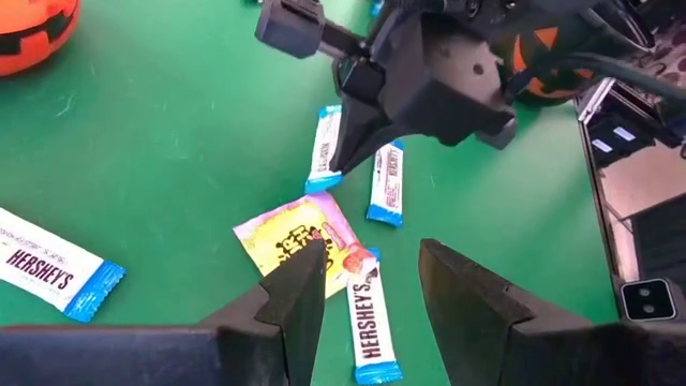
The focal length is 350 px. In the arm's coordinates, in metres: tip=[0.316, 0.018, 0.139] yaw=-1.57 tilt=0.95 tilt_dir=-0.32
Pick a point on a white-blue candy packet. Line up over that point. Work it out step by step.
White-blue candy packet: pixel (325, 178)
Where the gripper would land: (271, 330)
Gap right in the picture ≈ 0.027 m
Gap up in the picture ≈ 0.115 m
Picture right, in the arm's axes = (cos(yaw), sin(yaw)) = (cos(-1.57), sin(-1.57)) = (0.001, -1.000)
Picture up, in the arm's axes = (-sin(yaw), cos(yaw)) = (1.000, 0.001)
Move = gap right × picture right + gap up × picture up = 0.027 × (0.001, -1.000) + 0.115 × (1.000, 0.001) = (0.115, -0.027) m
New position = tip + move = (0.316, 0.018) + (0.115, -0.027) = (0.431, -0.009) m
Length of the move = √(0.115² + (-0.027)²) = 0.118 m
Already lined up (within 0.02 m)? 0.118 ≥ 0.02, so no
